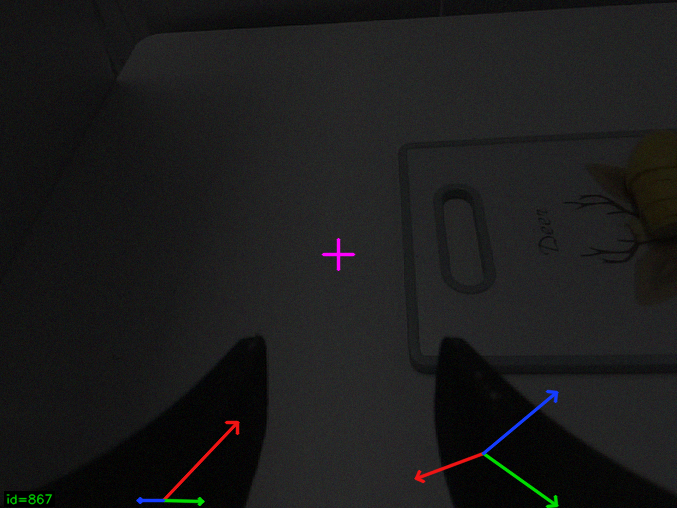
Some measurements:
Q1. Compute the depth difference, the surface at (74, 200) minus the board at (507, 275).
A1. 10.3 cm.

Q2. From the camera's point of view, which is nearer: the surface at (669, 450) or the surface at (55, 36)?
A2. The surface at (669, 450).

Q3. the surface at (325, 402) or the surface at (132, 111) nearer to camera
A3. The surface at (325, 402).

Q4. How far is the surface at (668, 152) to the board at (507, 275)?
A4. 15.9 cm.

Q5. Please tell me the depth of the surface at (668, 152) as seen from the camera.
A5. 40.1 cm.

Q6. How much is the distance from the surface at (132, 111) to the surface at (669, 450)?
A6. 55.1 cm.

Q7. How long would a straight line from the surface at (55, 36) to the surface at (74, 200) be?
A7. 16.0 cm.

